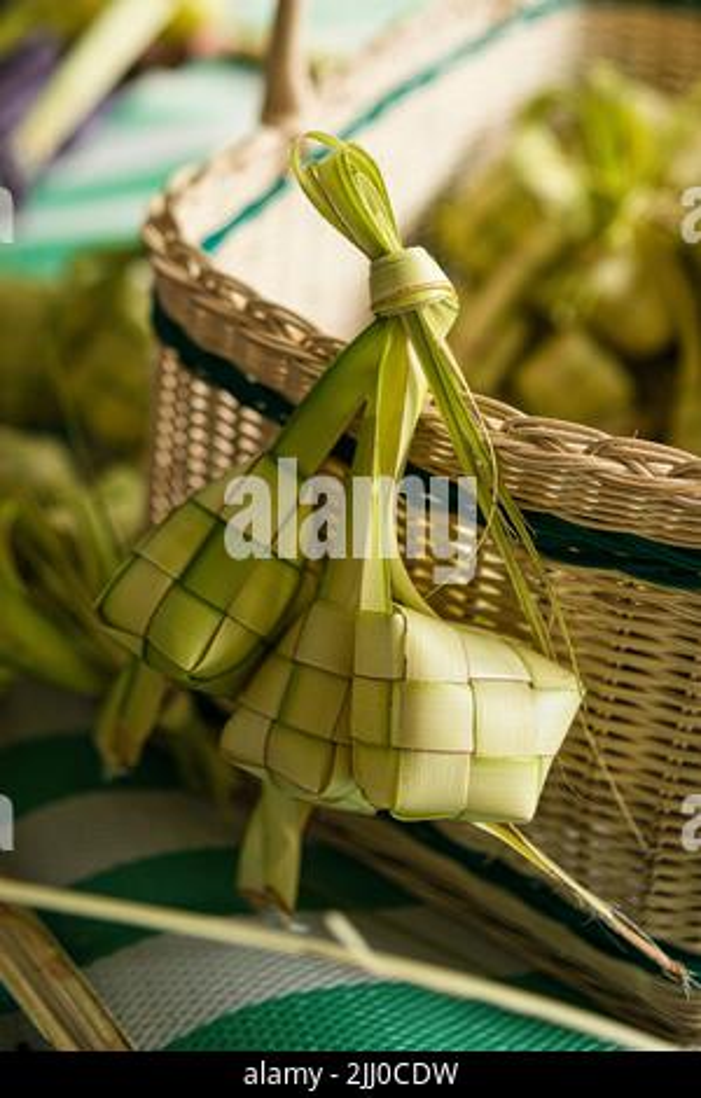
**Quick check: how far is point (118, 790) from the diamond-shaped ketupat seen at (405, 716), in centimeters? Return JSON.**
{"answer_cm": 23.0}

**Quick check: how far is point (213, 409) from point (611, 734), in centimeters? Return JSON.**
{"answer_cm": 18.5}

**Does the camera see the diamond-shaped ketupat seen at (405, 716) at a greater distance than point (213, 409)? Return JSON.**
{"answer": false}

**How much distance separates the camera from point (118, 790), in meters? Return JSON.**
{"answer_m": 0.905}

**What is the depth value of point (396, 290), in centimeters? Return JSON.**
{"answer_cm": 71.4}

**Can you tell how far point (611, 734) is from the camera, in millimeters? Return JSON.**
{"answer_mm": 763}

